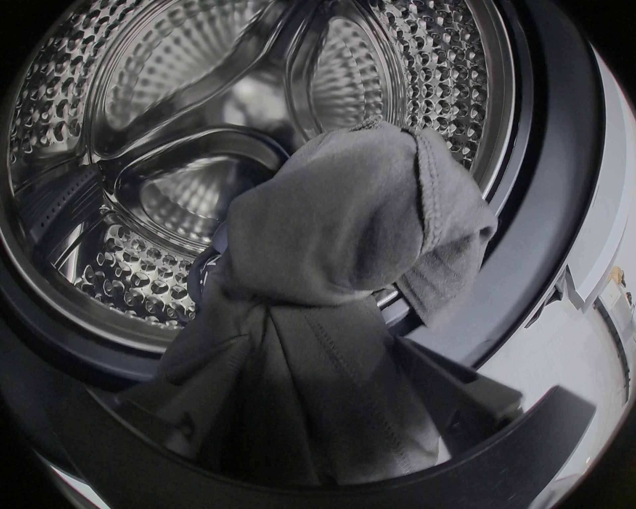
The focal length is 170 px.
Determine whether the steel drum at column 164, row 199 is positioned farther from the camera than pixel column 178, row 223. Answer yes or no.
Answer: no
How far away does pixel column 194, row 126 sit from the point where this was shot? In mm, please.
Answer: approximately 157 mm
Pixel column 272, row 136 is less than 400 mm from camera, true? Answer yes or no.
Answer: yes
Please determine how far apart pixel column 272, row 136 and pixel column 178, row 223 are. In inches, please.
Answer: approximately 8.1 in
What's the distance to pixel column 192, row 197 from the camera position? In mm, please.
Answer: approximately 223 mm
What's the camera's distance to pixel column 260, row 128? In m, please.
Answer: approximately 0.190 m
